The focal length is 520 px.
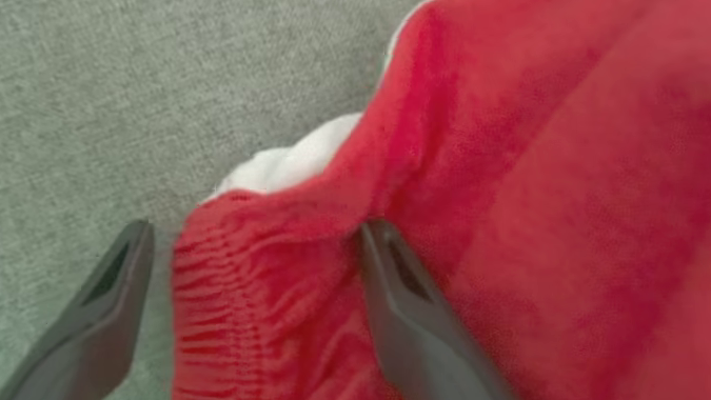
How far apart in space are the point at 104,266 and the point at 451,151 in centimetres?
7.0

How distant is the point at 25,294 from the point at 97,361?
32 millimetres

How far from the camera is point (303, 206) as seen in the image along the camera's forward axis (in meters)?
0.10

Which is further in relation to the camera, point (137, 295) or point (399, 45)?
point (399, 45)

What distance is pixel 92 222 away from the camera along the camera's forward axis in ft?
0.32

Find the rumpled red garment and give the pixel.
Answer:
(629, 239)

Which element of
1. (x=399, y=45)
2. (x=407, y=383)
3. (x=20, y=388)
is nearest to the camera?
(x=20, y=388)

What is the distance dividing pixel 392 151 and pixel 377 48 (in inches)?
1.20

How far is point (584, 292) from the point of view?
0.273ft

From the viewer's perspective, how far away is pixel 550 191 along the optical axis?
0.09 m

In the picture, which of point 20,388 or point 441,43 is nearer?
point 20,388

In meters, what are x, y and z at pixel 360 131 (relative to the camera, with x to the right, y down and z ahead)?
(0.001, -0.014, 0.105)

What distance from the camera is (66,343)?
69mm

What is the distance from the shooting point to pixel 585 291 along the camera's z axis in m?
0.08

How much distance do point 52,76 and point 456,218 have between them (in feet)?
0.29

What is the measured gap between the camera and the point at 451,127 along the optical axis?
106mm

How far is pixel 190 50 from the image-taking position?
0.11 metres

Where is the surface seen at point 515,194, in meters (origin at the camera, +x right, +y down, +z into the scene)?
(0.026, -0.001, 0.092)
